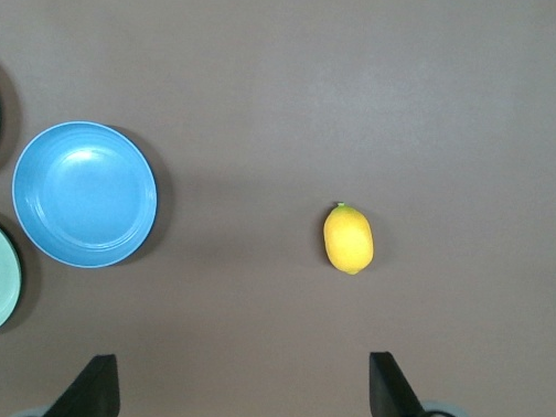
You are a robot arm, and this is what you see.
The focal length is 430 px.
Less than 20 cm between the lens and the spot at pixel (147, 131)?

No.

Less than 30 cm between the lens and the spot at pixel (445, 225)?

No.

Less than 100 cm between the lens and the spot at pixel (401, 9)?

Yes.

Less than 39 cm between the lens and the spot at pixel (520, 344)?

No.

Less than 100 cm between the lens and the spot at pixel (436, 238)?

Yes.

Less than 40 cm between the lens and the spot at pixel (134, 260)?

No.

